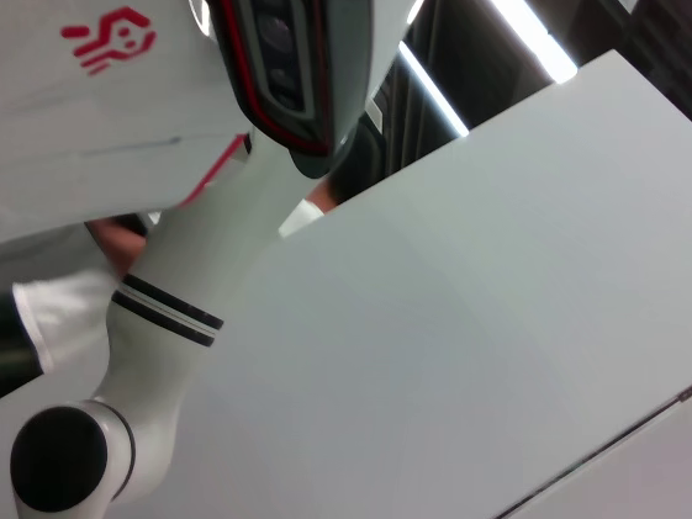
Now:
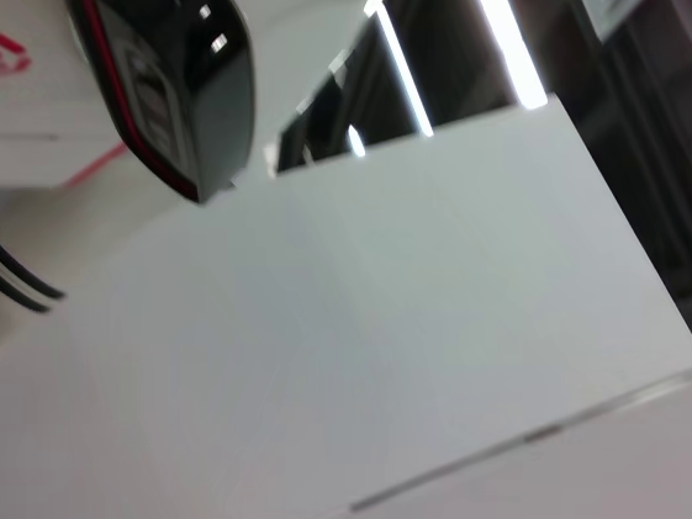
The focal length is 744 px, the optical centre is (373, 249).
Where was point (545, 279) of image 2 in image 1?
[652, 226]
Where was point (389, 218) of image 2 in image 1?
[477, 206]
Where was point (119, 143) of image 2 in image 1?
[235, 134]
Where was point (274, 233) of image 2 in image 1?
[370, 247]
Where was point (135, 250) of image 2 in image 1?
[244, 294]
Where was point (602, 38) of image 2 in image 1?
[631, 11]
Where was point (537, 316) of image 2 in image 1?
[654, 264]
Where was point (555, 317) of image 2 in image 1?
[674, 261]
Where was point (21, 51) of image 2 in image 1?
[146, 24]
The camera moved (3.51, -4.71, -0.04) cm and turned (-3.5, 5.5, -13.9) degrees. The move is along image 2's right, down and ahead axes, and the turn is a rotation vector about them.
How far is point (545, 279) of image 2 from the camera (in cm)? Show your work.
In image 1: (652, 226)
Lens distortion: small
With the camera's turn undone = (652, 226) rotated by (3.5, -5.5, 13.9) degrees = (577, 240)
Disparity in y = 240 − 279 = -39 px
Pixels from centre = 240 − 249 = -9 px
Depth = (focal length × move down − pixels from centre × move ahead) / disparity = (744 × (-4.71) − (-9) × (-0.04)) / (-39) = (-3504.24 − 0.36) / (-39) = -3504.6 / (-39) = 89.9 cm
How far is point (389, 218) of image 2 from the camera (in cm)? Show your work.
In image 1: (477, 206)
Lens distortion: small
With the camera's turn undone = (477, 206) rotated by (3.5, -5.5, 13.9) degrees = (419, 179)
Disparity in y = 179 − 218 = -39 px
Pixels from centre = 179 − 249 = -70 px
Depth = (focal length × move down − pixels from centre × move ahead) / disparity = (744 × (-4.71) − (-70) × (-0.04)) / (-39) = (-3504.24 − 2.8) / (-39) = -3507.04 / (-39) = 89.9 cm
